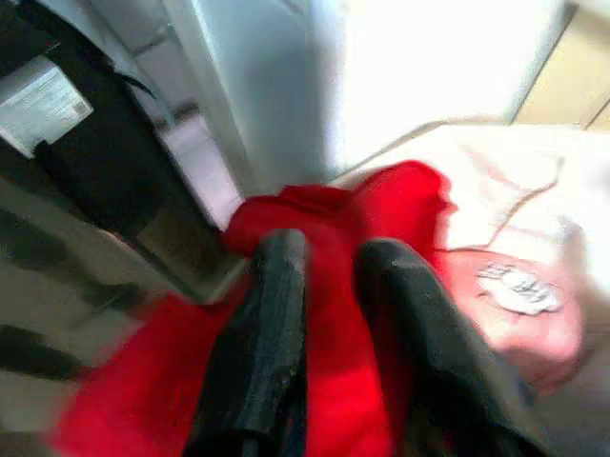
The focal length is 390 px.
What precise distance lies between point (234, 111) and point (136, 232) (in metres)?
0.249

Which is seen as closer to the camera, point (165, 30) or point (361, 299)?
point (361, 299)

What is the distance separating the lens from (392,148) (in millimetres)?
260

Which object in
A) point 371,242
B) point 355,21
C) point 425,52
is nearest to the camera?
point 371,242

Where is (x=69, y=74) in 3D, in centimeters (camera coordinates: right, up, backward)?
(-19.2, 12.1, -31.5)

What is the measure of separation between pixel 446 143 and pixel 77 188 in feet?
1.119

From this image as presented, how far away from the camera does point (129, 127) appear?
384 mm

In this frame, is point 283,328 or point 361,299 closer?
point 283,328

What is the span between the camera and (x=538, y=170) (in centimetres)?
25.8

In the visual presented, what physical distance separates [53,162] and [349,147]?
0.270 m

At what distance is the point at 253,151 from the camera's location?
35.0 centimetres

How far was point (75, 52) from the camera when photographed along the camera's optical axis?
1.021ft

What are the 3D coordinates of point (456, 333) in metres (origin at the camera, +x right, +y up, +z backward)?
(0.024, -0.018, -0.061)

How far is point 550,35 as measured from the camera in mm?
317

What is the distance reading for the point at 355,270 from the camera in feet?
0.326

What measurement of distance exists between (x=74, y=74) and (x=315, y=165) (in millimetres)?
222

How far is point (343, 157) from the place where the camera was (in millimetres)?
258

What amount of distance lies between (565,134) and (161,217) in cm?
43.4

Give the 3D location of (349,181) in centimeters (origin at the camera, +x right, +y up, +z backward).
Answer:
(3.1, 2.8, -25.8)

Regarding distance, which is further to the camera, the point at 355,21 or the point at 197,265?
the point at 197,265

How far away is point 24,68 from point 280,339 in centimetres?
33.6

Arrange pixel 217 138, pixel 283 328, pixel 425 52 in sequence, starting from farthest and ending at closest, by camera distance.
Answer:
pixel 217 138 → pixel 425 52 → pixel 283 328

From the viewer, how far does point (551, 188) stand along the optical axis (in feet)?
0.896
